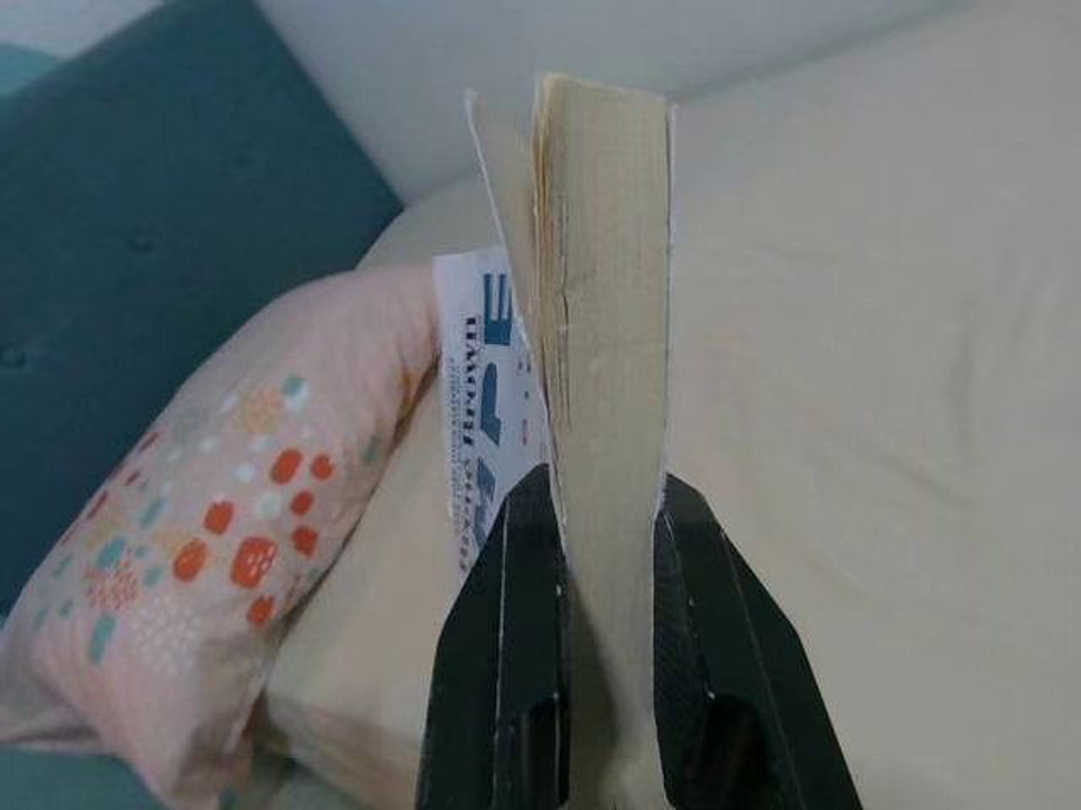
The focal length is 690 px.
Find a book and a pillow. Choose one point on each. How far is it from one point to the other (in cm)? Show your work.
Book: pixel (580, 194), depth ≈ 9.1 cm
Pillow: pixel (144, 628), depth ≈ 57.9 cm
Difference in the image plane ≈ 40.5 cm
Depth difference = 57.9 - 9.1 = 48.8 cm
Total distance = √(difference in the image plane² + depth difference²) = √(40.5² + 48.8²) = 63.4 cm
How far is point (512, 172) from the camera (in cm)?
9.6
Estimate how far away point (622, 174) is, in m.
0.092
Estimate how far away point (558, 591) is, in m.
0.075
